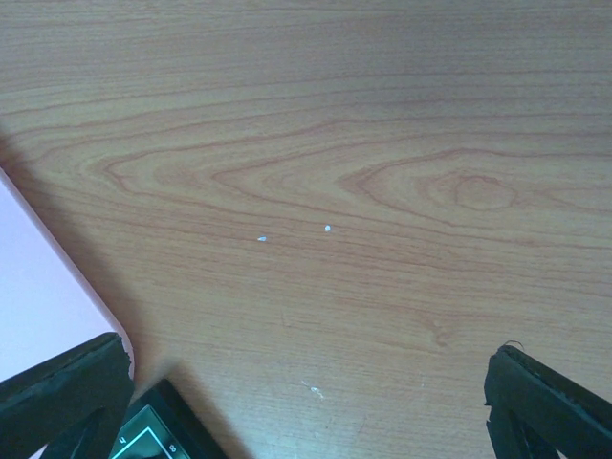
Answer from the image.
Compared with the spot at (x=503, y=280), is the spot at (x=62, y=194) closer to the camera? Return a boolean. False
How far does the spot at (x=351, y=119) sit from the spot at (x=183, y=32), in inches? 4.3 in
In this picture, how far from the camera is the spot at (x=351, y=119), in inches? 7.7 in
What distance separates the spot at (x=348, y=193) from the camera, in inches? 7.6 in
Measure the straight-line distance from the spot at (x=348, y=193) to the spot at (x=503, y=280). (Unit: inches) 3.4 in
